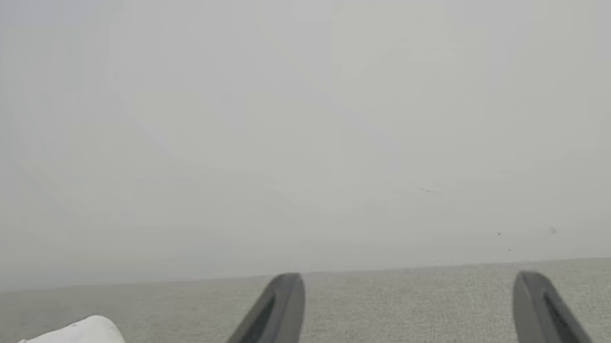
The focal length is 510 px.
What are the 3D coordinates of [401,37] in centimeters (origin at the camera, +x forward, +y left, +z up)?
(56.5, -10.6, 14.6)

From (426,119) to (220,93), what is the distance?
240 mm

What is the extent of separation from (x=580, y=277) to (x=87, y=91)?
1.892 ft

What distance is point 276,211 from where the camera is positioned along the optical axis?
0.67 m

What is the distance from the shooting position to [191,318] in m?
0.46

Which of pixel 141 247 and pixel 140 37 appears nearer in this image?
pixel 140 37

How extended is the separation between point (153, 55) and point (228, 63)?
3.41 inches

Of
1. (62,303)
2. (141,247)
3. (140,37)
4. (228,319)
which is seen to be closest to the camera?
(228,319)

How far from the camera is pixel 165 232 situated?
2.313ft

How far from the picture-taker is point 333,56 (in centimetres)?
58.7

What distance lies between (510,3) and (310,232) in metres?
0.36

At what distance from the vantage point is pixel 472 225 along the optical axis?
61.8cm

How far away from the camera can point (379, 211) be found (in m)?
0.64

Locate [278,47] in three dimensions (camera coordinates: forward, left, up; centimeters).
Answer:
(59.7, 2.8, 13.8)

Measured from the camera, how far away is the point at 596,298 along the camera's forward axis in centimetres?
37.8

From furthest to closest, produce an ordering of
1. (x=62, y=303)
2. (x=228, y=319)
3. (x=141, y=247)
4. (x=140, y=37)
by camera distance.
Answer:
1. (x=141, y=247)
2. (x=140, y=37)
3. (x=62, y=303)
4. (x=228, y=319)

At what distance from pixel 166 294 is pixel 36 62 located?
1.097 feet

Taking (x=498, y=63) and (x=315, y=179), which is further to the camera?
(x=315, y=179)

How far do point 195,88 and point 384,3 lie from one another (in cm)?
23.7

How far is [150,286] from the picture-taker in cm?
54.6

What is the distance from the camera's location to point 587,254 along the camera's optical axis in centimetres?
59.7

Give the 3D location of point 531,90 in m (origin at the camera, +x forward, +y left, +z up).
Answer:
(0.551, -0.252, 0.092)

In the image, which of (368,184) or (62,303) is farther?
(368,184)
